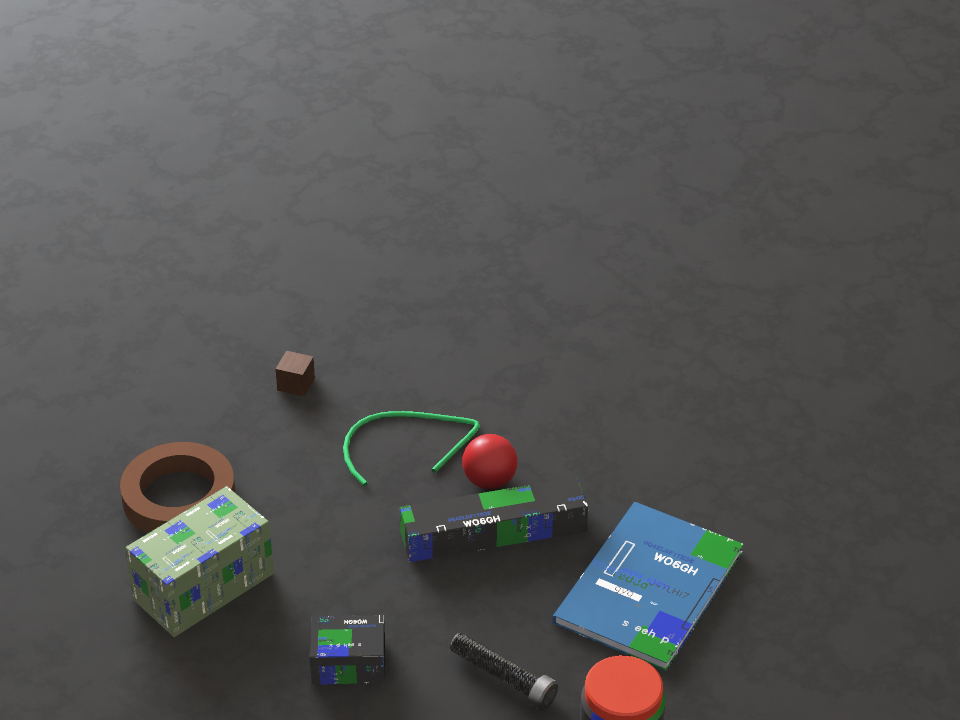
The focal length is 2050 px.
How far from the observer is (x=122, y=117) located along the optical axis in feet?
8.614

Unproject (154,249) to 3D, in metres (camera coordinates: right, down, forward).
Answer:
(-0.384, -0.130, 2.420)

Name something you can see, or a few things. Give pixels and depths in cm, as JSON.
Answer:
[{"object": "box", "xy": [347, 649], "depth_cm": 190.3}, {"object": "book", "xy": [648, 585], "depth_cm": 200.2}]

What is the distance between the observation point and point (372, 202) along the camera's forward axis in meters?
2.490

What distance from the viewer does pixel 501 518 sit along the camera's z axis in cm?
203.5

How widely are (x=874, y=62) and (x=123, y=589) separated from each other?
4.223 feet

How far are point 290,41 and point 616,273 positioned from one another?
647mm

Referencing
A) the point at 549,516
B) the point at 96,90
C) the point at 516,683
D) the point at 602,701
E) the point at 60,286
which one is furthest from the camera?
the point at 96,90

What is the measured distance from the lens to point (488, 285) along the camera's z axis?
237.0 centimetres

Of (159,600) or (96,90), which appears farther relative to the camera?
(96,90)

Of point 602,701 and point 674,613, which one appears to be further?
point 674,613

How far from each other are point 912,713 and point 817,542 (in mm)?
226

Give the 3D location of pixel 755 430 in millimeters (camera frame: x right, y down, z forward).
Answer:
(294, 75, 2187)

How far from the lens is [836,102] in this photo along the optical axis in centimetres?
265.5

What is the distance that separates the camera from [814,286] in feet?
7.777

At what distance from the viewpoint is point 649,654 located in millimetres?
1935

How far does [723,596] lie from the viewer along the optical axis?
2.008 meters

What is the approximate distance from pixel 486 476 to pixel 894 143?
2.687 ft
